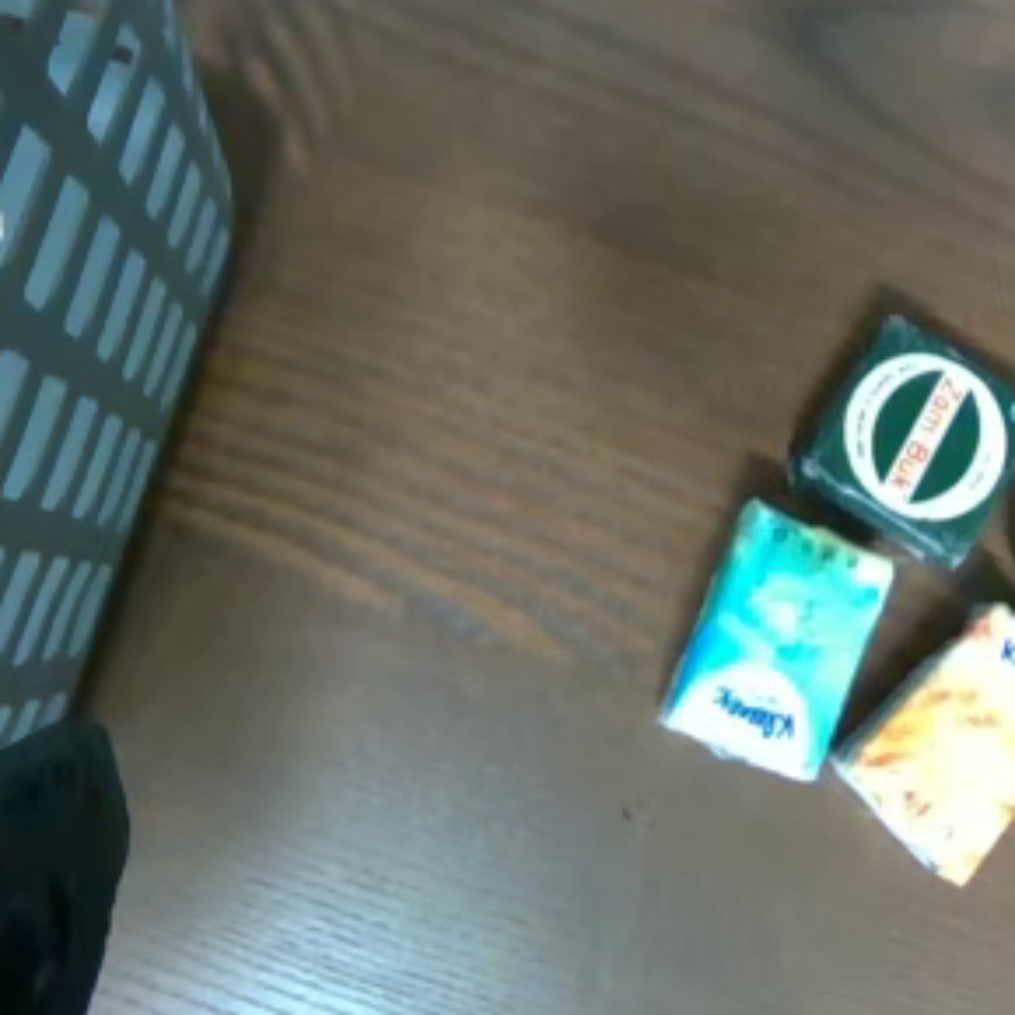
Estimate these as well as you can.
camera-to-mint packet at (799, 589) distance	0.36 m
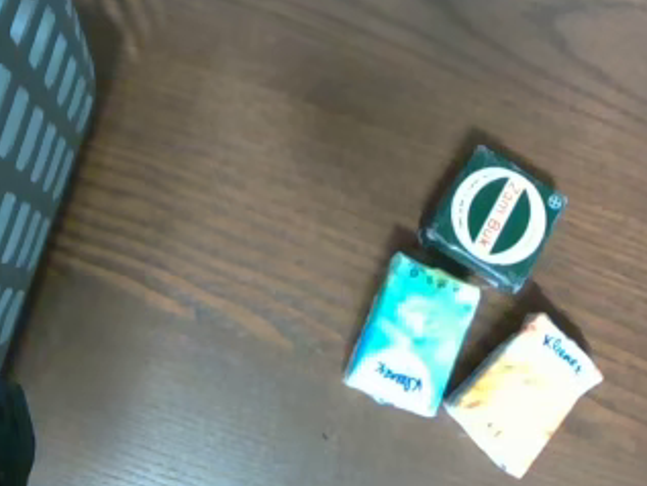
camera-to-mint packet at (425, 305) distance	0.35 m
